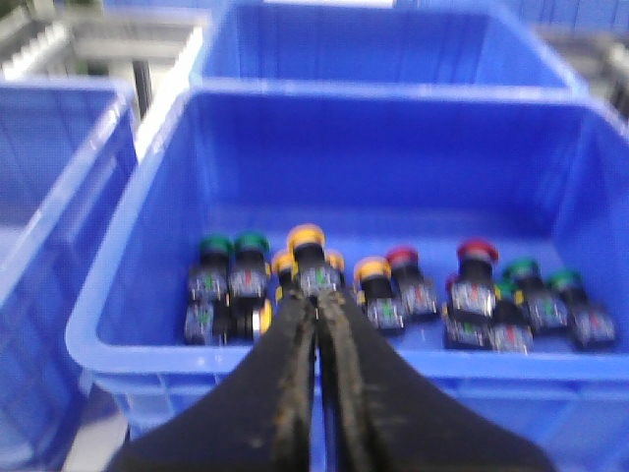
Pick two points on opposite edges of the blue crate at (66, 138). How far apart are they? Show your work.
Actual span ≈ 33.4 cm
Edge pixels: (68, 81), (68, 447)
Apparent span = 447 - 81 = 366 px
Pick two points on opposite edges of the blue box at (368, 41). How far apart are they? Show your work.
Actual span ≈ 42.2 cm
Edge pixels: (212, 34), (552, 51)
Apparent span = √((552 - 212)² + (51 - 34)²) = 340 px
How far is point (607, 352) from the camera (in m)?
0.445
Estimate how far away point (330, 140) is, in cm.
51.8
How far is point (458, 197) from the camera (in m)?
0.573
